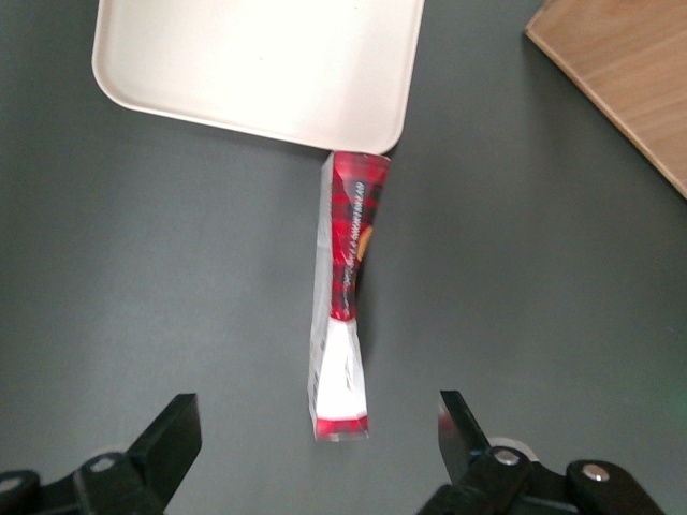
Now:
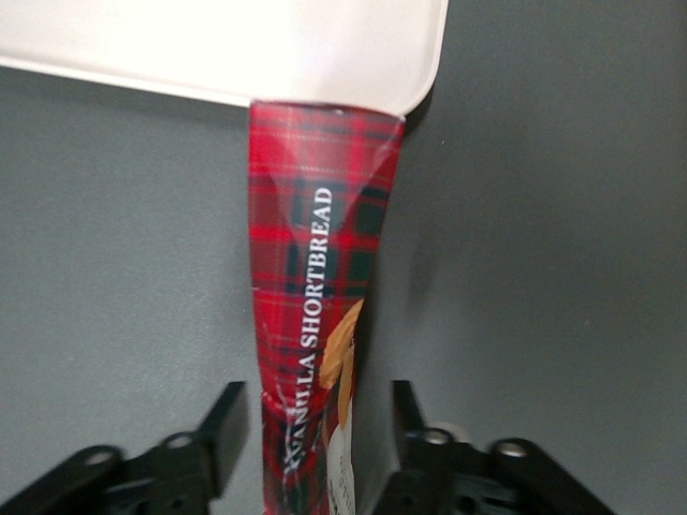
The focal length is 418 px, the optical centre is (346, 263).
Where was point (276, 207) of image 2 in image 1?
[343, 189]
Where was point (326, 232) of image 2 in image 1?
[361, 198]
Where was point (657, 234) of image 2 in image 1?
[516, 219]
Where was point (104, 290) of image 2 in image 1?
[223, 239]
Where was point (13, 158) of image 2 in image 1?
[180, 167]
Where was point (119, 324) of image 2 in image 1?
[229, 258]
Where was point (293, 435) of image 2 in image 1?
[349, 272]
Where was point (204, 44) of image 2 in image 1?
[283, 112]
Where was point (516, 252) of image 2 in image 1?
[442, 226]
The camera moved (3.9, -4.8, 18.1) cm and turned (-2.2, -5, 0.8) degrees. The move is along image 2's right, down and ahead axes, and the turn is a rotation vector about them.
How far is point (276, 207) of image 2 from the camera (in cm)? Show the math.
Same point in image 1: (343, 189)
Lens distortion: small
With the camera's turn undone = (343, 189) rotated by (2.2, 5, -0.8) degrees = (379, 172)
Parallax in x = 379 - 276 = 103 px
Pixels from centre = 379 - 346 = 33 px
Depth = (focal length * move right - pixels from centre * move ahead) / parallax = (418 * 3.9 - 33 * 18.1) / 103 = (1630.2 - 597.3) / 103 = 1032.9 / 103 = 10.0 cm
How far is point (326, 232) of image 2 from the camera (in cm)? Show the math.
Same point in image 1: (361, 198)
Lens distortion: small
With the camera's turn undone = (361, 198) rotated by (2.2, 5, -0.8) degrees = (397, 180)
Parallax in x = 397 - 326 = 71 px
Pixels from centre = 397 - 346 = 51 px
Depth = (focal length * move right - pixels from centre * move ahead) / parallax = (418 * 3.9 - 51 * 18.1) / 71 = (1630.2 - 923.1) / 71 = 707.1 / 71 = 10.0 cm
